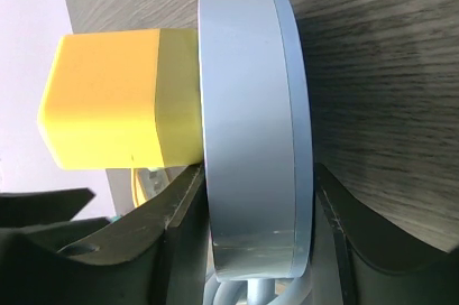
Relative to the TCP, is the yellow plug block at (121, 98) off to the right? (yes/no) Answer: No
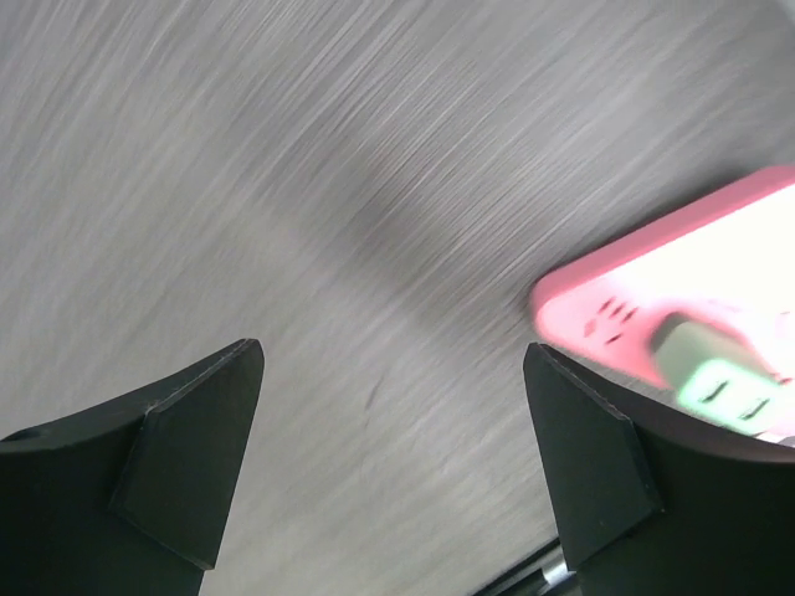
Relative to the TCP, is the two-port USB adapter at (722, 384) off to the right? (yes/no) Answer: Yes
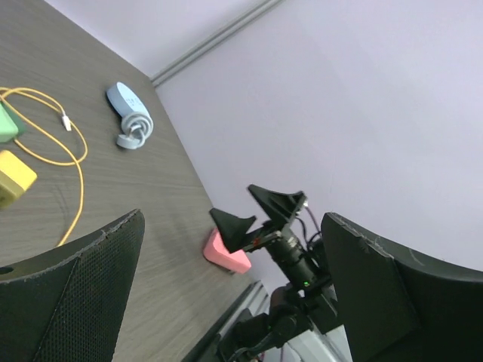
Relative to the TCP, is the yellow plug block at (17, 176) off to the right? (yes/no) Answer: No
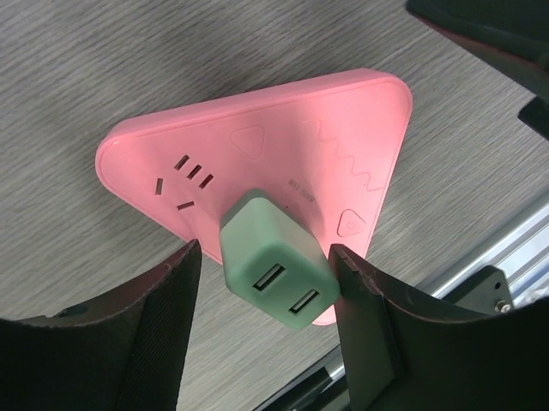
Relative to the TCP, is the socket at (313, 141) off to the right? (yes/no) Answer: Yes
